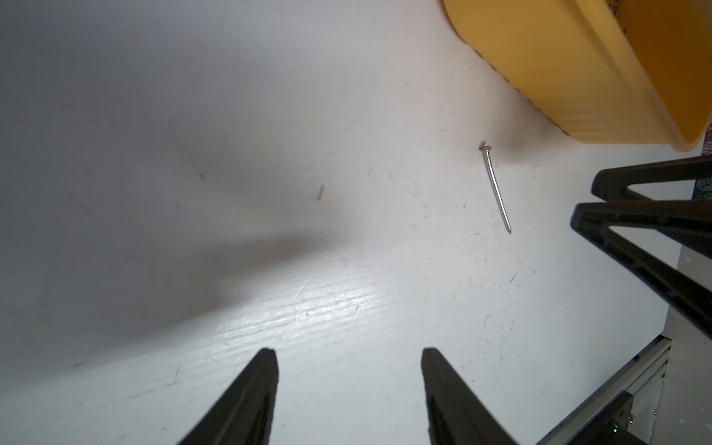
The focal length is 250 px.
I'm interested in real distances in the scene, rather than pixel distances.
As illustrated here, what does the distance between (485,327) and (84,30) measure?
274 mm

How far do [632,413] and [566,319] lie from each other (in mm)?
374

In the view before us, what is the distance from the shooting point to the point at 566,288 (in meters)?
0.263

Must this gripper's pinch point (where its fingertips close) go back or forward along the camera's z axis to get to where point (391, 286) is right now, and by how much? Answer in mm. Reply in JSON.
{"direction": "forward", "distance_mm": 59}

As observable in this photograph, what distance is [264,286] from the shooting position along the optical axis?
120mm

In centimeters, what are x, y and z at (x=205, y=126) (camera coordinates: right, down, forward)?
(-5.8, -3.4, 9.9)

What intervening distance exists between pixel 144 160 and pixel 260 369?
0.082 metres

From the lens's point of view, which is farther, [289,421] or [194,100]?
[289,421]

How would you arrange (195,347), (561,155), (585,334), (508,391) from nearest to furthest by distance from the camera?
(195,347) < (561,155) < (508,391) < (585,334)

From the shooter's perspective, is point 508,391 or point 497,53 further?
point 508,391

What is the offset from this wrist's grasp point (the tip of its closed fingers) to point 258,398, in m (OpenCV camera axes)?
(-0.029, 0.002, -0.017)

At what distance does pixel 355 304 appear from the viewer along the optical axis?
144mm

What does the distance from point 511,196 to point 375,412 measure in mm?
177

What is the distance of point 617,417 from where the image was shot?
378 millimetres

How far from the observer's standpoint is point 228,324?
115 mm

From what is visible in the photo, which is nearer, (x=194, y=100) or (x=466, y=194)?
(x=194, y=100)

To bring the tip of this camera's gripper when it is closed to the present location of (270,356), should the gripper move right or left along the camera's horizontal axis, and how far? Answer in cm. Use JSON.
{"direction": "left", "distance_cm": 3.0}

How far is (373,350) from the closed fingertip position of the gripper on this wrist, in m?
0.067

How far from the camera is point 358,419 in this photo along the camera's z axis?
0.519ft

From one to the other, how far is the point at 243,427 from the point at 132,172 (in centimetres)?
8.9

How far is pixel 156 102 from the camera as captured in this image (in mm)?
91

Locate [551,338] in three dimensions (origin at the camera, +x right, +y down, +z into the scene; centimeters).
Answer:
(21.2, 12.0, 26.5)

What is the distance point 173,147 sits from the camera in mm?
96

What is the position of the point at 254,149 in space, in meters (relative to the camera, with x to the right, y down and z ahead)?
(-0.042, -0.028, 0.108)

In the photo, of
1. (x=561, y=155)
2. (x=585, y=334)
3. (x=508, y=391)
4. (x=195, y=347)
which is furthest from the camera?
(x=585, y=334)

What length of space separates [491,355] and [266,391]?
0.208 metres

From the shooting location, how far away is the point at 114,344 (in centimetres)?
9.7
